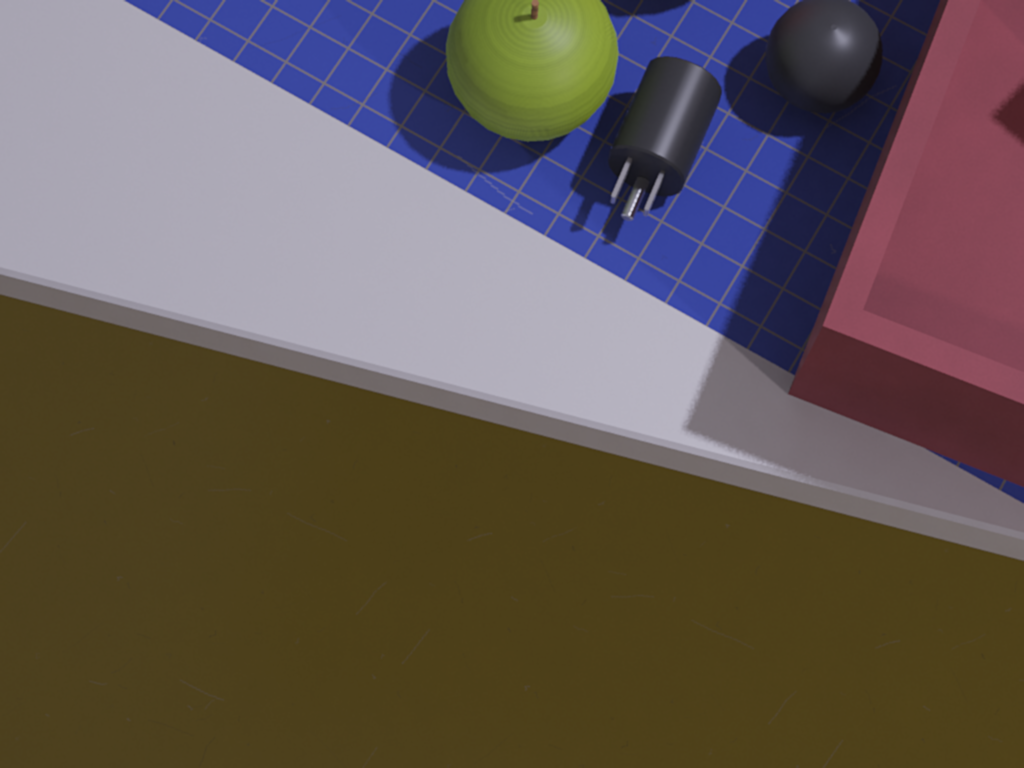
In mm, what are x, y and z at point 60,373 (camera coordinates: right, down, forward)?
(-313, -7, 1378)

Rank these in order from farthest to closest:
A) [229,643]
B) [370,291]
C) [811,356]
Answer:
1. [229,643]
2. [370,291]
3. [811,356]

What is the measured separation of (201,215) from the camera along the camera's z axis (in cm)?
73.2

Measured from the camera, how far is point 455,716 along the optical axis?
1312 mm

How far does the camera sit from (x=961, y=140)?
2.441 ft

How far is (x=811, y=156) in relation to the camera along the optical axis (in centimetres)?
74.4

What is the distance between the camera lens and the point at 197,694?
131.3 centimetres

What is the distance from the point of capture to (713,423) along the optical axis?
71.2 cm

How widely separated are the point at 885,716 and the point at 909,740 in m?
0.02

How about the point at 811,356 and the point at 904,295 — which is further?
the point at 904,295

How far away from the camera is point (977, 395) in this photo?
0.65m

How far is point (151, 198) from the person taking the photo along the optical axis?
0.73 metres

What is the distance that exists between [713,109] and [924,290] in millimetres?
101

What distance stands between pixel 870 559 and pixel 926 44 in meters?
0.68

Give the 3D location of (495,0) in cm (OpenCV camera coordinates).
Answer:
(-0.6, -13.5, 70.0)

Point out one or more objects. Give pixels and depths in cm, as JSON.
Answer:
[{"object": "charger", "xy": [663, 130], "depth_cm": 70.8}]

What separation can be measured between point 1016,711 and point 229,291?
0.78 m

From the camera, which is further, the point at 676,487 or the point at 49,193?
the point at 676,487
